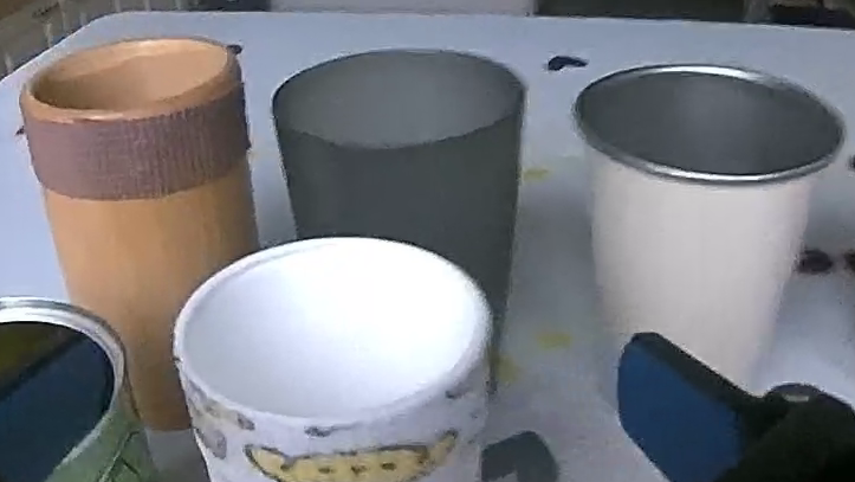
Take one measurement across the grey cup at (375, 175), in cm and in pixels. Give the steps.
Real size ≈ 6.6 cm
Edges: (282, 167), (518, 189)
Size in pixels = √((518 - 282)² + (189 - 167)²) = 237 px
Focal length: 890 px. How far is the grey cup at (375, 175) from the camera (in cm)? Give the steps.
Distance from the camera = focal length · real size / size in pixels = 890 · 6.6 / 237 = 24.8 cm
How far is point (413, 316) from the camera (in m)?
0.177
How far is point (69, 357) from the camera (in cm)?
12.7
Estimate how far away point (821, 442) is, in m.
0.081
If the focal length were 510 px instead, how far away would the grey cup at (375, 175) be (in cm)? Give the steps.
Distance from the camera = focal length · real size / size in pixels = 510 · 6.6 / 237 = 14.2 cm
